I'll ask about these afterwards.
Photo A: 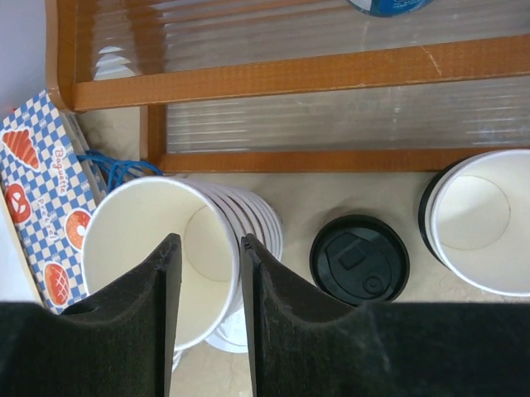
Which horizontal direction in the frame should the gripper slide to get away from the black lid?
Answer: Left
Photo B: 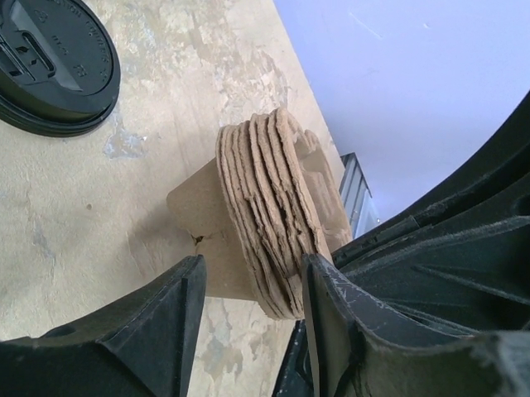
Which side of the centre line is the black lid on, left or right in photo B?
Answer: Left
